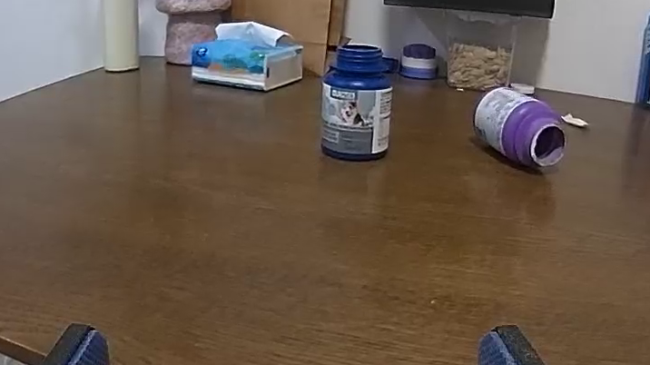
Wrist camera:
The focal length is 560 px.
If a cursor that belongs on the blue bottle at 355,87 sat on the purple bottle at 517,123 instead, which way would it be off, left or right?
Right.
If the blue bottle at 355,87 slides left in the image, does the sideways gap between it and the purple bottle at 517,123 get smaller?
No.
